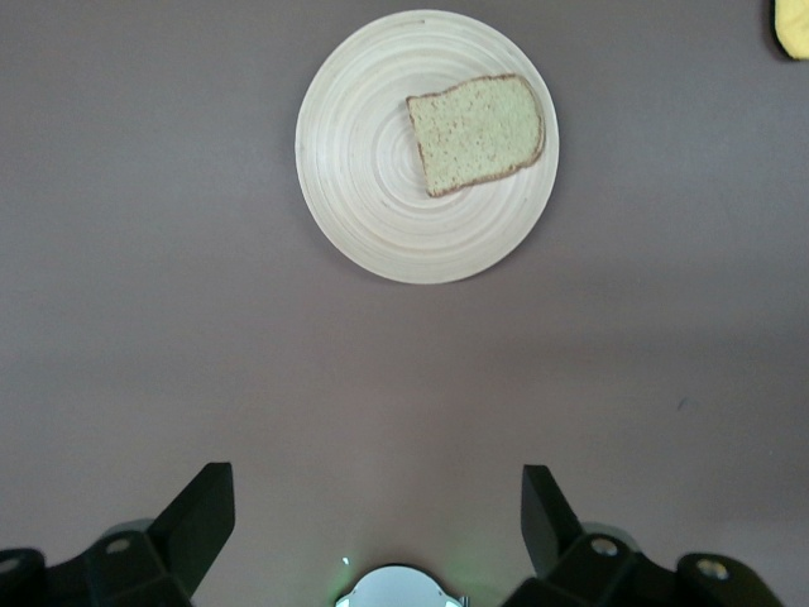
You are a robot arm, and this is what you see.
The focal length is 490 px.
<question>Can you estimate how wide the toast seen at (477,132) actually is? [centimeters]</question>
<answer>14.5 centimeters.</answer>
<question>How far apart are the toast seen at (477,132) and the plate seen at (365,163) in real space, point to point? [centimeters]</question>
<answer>13.8 centimeters.</answer>
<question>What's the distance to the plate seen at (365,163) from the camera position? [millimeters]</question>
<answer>595 millimeters.</answer>
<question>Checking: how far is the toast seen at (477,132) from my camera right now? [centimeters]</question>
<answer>55.9 centimeters.</answer>
